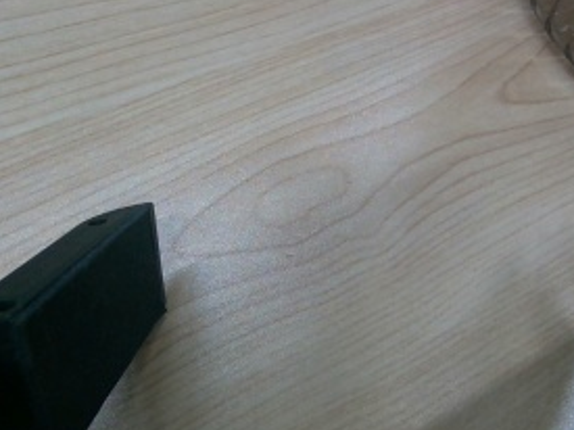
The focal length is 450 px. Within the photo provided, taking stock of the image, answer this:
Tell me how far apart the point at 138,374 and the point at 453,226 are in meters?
0.076

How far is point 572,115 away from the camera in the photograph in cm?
12.0

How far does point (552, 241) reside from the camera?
103 mm

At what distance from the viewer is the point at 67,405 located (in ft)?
0.215

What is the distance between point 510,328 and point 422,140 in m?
0.052

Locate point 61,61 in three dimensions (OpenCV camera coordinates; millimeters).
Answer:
(-62, -42, 132)

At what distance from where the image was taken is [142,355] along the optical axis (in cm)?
9.5

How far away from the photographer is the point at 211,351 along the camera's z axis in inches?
3.72

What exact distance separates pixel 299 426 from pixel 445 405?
0.029 m

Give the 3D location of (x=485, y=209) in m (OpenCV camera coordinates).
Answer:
(0.049, -0.001, 0.107)

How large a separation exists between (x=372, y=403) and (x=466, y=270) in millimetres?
36

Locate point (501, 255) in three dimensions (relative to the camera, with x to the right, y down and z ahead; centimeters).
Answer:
(5.0, 1.0, 10.1)

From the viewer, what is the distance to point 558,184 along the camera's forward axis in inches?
4.31

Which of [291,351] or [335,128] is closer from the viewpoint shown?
[291,351]

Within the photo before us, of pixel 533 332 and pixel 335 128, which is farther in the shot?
pixel 335 128

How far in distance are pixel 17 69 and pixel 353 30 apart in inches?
3.73

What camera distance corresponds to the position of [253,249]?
0.104 meters

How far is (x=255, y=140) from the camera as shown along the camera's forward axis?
11.8 cm

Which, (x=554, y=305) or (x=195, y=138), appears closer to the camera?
(x=554, y=305)

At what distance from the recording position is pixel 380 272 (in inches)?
3.96
